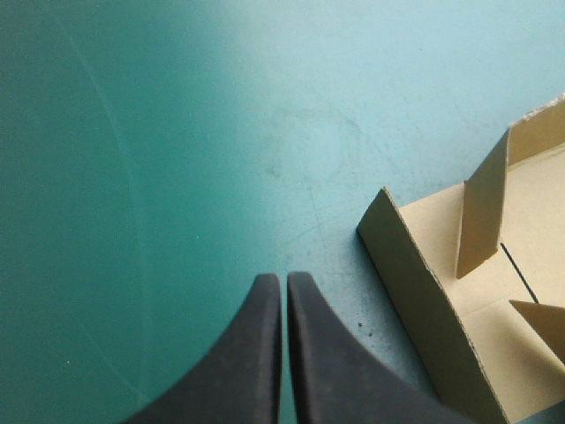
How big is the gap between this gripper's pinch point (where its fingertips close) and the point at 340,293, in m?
0.215

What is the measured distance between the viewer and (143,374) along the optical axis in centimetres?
31.0

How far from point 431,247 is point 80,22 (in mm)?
373

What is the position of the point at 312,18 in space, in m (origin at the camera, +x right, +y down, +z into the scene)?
(0.031, -0.159, 0.408)

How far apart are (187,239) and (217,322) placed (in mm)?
67

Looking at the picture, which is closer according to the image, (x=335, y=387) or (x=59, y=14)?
(x=335, y=387)

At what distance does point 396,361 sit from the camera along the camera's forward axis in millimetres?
312

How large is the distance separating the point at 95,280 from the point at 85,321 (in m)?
0.030

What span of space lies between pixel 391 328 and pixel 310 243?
0.278ft

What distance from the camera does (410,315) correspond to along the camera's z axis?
0.992ft

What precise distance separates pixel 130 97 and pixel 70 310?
18.2 cm

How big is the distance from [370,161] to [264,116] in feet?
0.320

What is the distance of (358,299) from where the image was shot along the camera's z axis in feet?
1.064

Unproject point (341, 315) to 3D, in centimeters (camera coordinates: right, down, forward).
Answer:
(4.5, 9.2, 32.1)

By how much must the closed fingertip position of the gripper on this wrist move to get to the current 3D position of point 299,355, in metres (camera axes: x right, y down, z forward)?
(0.002, 0.000, -0.037)

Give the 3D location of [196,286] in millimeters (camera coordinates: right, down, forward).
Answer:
(-62, 73, 329)

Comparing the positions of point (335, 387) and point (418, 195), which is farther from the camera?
point (418, 195)

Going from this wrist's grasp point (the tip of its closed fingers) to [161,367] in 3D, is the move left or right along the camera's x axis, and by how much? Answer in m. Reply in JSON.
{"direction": "left", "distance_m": 0.084}

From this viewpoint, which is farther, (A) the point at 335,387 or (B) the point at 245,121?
(B) the point at 245,121

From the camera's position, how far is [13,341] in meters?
0.320

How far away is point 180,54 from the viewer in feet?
1.308

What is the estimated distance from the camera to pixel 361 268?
0.331 metres

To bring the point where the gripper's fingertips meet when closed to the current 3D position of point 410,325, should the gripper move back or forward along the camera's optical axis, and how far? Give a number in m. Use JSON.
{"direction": "forward", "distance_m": 0.190}

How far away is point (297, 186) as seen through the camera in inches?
13.90

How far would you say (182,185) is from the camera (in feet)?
1.165
